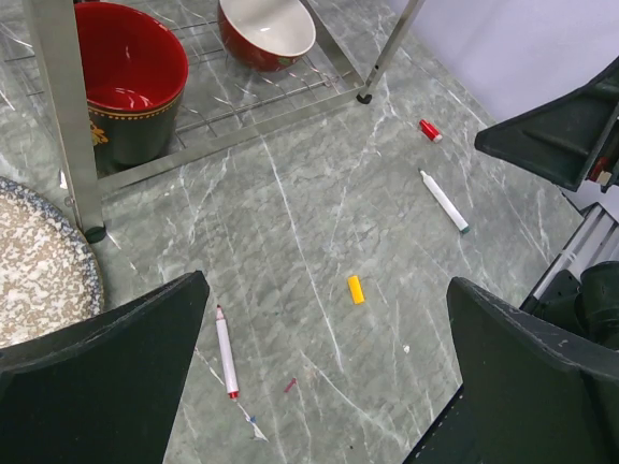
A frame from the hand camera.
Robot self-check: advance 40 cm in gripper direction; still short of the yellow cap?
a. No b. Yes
a
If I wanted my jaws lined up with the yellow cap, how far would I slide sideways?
right 1.8 cm
